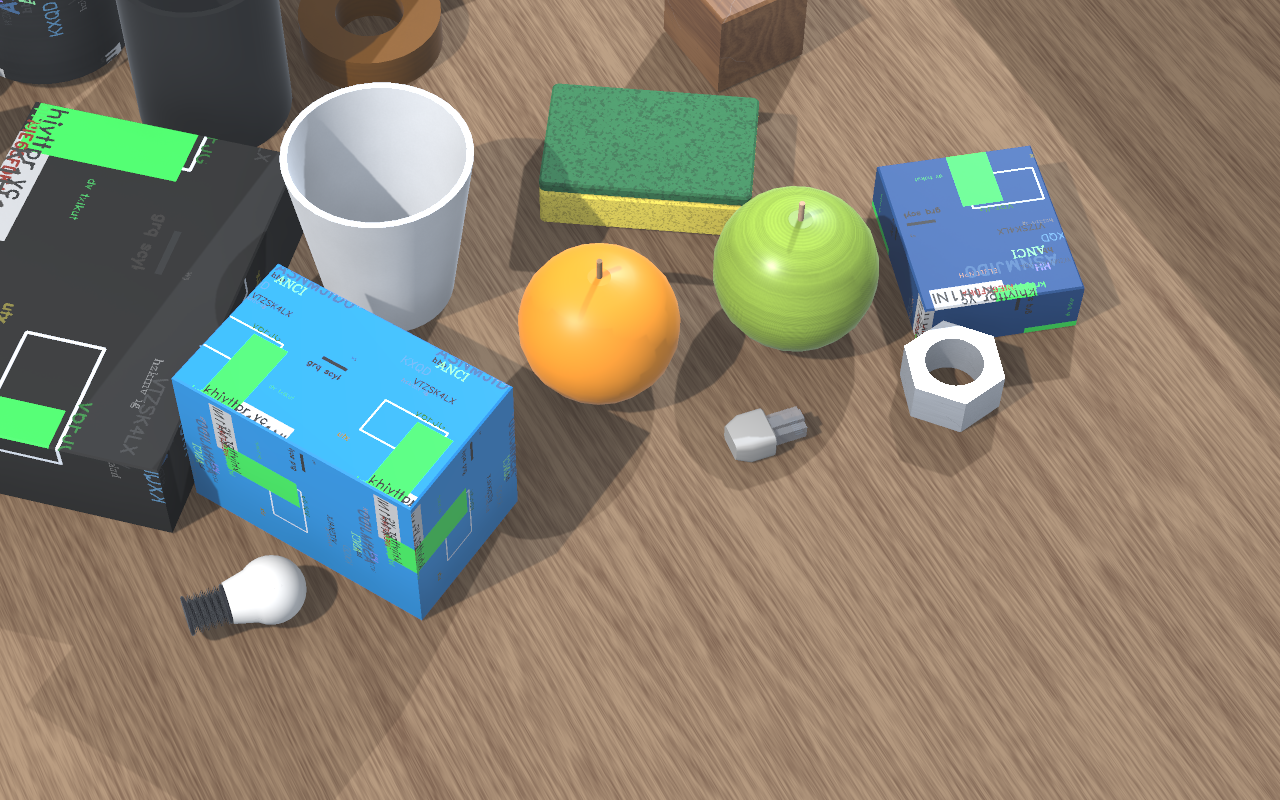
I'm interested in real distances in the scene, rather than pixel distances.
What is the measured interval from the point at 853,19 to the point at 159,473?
0.417 m

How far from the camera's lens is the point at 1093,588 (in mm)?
1039

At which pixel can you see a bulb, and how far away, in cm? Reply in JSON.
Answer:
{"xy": [250, 596], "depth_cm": 100.4}

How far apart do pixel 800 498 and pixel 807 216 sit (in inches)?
4.61

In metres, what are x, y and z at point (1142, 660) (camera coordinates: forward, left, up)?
(1.019, -0.199, -0.103)

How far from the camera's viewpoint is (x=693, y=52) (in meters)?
1.199

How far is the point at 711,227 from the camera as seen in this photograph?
3.738 ft

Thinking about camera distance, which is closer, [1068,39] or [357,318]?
[357,318]

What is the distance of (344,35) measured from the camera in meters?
1.188

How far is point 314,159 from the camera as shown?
3.564ft

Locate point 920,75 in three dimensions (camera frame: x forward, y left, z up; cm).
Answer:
(120.5, -13.2, 15.2)

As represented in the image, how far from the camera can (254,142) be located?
1.169 meters

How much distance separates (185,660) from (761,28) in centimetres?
39.6

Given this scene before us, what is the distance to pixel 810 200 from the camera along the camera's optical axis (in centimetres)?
107.5

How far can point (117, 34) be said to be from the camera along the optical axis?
119.0 cm

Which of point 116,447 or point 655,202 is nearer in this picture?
point 116,447

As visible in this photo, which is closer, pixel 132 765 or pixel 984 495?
pixel 132 765

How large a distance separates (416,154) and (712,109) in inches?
5.51
